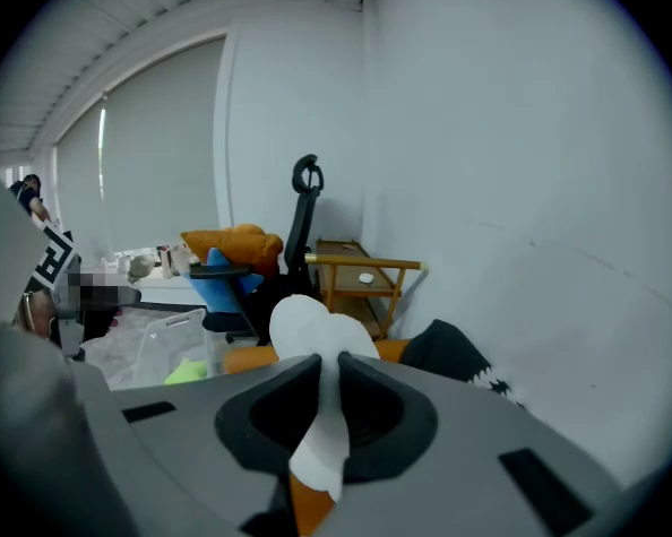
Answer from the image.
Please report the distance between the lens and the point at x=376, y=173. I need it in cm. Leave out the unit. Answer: 97.0
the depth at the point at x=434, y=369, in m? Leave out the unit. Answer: 0.368
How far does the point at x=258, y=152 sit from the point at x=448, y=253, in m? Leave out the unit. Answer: 1.149
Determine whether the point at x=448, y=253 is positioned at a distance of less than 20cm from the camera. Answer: No.
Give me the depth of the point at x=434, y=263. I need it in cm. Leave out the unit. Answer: 51.7
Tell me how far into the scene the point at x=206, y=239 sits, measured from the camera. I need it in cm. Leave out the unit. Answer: 55.7
